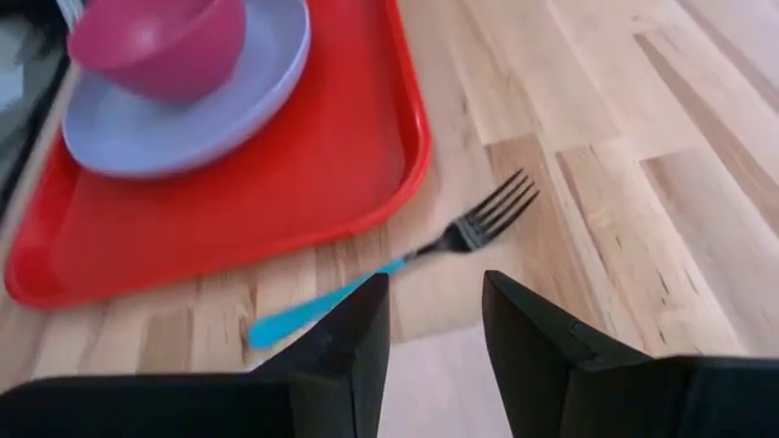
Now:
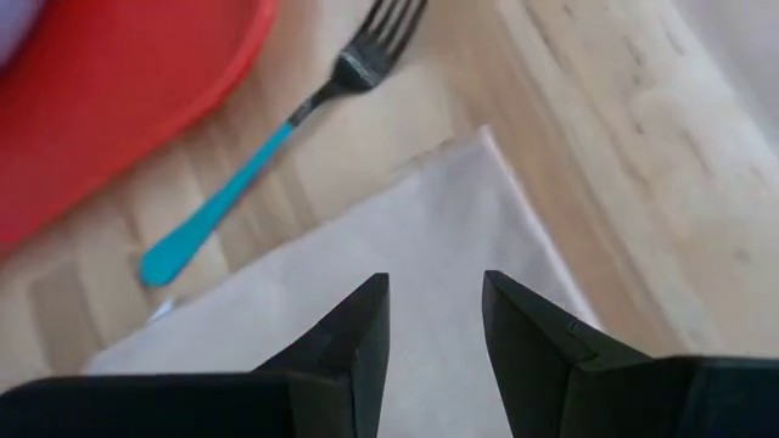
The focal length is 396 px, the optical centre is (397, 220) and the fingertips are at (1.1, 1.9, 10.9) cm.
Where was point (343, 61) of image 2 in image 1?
[454, 227]
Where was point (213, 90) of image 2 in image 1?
[352, 225]
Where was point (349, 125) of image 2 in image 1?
[445, 275]
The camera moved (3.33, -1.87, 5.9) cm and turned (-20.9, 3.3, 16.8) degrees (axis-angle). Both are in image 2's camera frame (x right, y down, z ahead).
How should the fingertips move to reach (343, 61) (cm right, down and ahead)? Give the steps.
Same point in image 1: (454, 227)
Lens distortion: small
Without the rotation = (454, 227) rotated by (20.9, -3.3, -16.8) degrees = (412, 64)
Disparity in x = 412 - 343 = 69 px
Pixels from centre = 412 - 397 = 15 px
Depth = (focal length * move right - pixels from centre * move ahead) / disparity = (396 * 3.33 - 15 * 5.9) / 69 = (1318.68 - 88.5) / 69 = 1230.18 / 69 = 17.8 cm
Right of the camera = (x - centre x) * depth / focal length = (343 - 397) * 17.8 / 396 = -2.4 cm
Down from the camera = (y - centre y) * depth / focal length = (61 - 220) * 17.8 / 396 = -7.1 cm
Offset = (right, down, depth) - fingertips = (-2.4, -7.1, 17.8) - (1.1, 1.9, 10.9) = (-3.5, -9.0, 6.9) cm
Between the fingers? no
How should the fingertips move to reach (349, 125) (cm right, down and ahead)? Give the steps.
Same point in image 1: (445, 275)
Lens distortion: small
Without the rotation = (445, 275) rotated by (20.9, -3.3, -16.8) degrees = (415, 117)
Disparity in x = 415 - 349 = 66 px
Pixels from centre = 415 - 397 = 18 px
Depth = (focal length * move right - pixels from centre * move ahead) / disparity = (396 * 3.33 - 18 * 5.9) / 66 = (1318.68 - 106.2) / 66 = 1212.48 / 66 = 18.4 cm
Right of the camera = (x - centre x) * depth / focal length = (349 - 397) * 18.4 / 396 = -2.2 cm
Down from the camera = (y - centre y) * depth / focal length = (125 - 220) * 18.4 / 396 = -4.4 cm
Offset = (right, down, depth) - fingertips = (-2.2, -4.4, 18.4) - (1.1, 1.9, 10.9) = (-3.3, -6.3, 7.5) cm
Between the fingers? no
